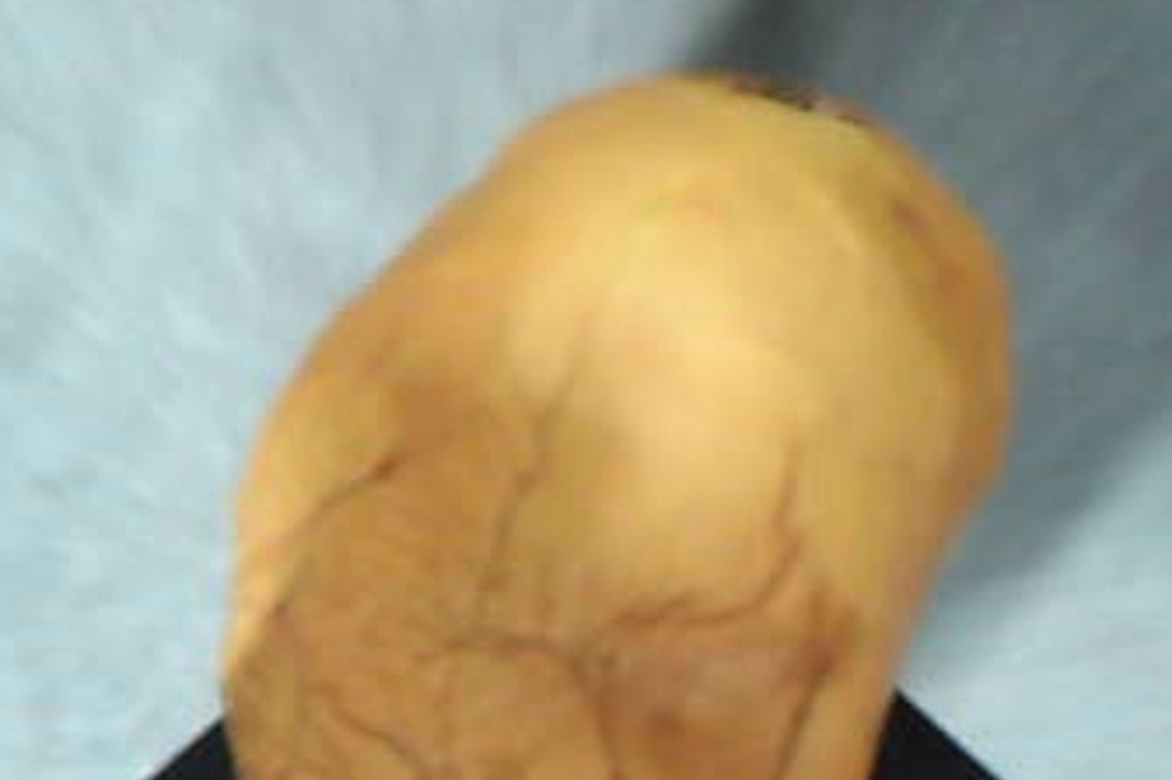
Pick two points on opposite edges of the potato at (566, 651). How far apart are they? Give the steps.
Actual size: about 4.5 cm
Edges: (238, 543), (872, 753)
Size in pixels = sqrt((872 - 238)^2 + (753 - 543)^2) = 668 px
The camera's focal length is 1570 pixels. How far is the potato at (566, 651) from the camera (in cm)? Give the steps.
Distance = focal length * actual size / size in pixels = 1570 * 4.5 / 668 = 10.6 cm
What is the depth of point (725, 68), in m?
0.16
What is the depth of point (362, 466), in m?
0.10
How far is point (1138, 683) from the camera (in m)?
0.17
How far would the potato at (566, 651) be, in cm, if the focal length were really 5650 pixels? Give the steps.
Distance = focal length * actual size / size in pixels = 5650 * 4.5 / 668 = 38.1 cm
